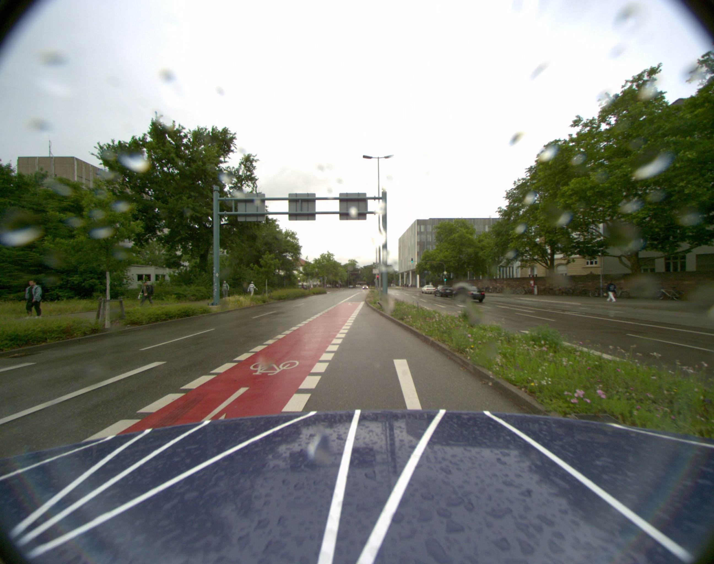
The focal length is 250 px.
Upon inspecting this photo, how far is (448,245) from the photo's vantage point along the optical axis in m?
52.2

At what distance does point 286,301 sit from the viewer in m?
25.3

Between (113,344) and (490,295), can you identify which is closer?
(113,344)

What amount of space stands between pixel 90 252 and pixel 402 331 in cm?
1137

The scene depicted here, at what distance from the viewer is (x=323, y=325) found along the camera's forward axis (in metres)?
10.2

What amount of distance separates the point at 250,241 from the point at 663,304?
128ft

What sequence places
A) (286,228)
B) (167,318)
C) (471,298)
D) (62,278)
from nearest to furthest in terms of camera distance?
(167,318) < (62,278) < (471,298) < (286,228)

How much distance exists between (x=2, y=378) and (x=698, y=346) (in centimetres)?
1646

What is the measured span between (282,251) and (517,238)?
3373cm

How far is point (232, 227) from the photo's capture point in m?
30.4

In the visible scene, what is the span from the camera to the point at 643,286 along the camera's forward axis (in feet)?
68.7

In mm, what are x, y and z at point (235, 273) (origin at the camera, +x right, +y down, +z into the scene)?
(-14060, -1235, 28707)

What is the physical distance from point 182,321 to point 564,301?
2759 cm

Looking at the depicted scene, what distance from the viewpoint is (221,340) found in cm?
806

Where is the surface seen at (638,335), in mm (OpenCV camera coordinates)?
(9276, 1664, 8296)

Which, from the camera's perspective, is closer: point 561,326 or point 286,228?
point 561,326

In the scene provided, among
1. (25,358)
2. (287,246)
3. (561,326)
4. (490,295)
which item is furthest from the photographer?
(287,246)

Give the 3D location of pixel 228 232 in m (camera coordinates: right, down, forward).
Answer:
(-13.80, -5.50, 26.54)

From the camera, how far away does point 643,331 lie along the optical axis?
9045 millimetres

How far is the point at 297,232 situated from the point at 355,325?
53.9 m

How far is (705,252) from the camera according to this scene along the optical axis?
80.8ft

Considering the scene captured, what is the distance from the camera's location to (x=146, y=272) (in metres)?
35.3

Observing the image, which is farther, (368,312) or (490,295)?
(490,295)
